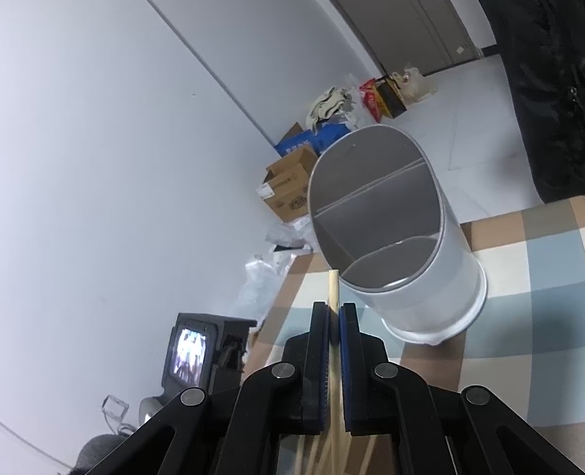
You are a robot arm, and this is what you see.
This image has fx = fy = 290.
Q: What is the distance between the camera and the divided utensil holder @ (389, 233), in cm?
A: about 23.5 cm
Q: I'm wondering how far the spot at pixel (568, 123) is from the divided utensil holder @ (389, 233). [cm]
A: about 25.8 cm
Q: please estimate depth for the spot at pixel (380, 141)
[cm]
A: about 22.4 cm
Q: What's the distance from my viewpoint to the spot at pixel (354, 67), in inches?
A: about 78.5 in
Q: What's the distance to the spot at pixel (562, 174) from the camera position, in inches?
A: about 10.0 in
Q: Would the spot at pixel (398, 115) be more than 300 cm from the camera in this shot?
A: no
